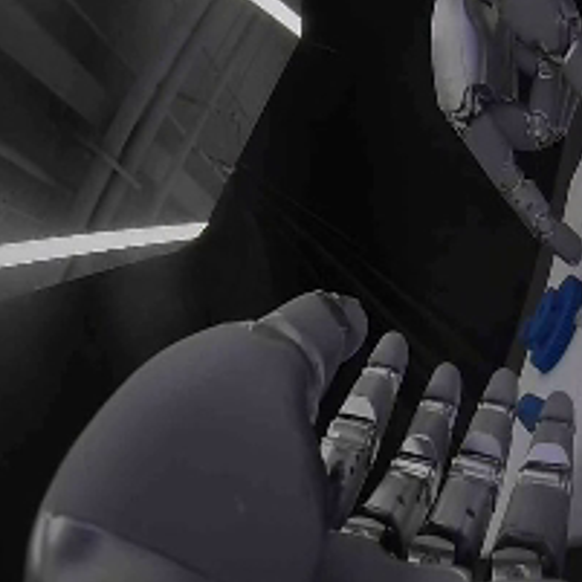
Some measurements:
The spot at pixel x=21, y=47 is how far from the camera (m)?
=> 1.65 m
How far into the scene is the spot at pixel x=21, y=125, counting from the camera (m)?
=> 1.84 m
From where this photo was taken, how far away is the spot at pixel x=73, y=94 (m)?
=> 2.03 m
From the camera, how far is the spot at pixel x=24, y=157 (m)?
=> 1.93 m
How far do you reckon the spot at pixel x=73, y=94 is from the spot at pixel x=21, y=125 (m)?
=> 0.35 m
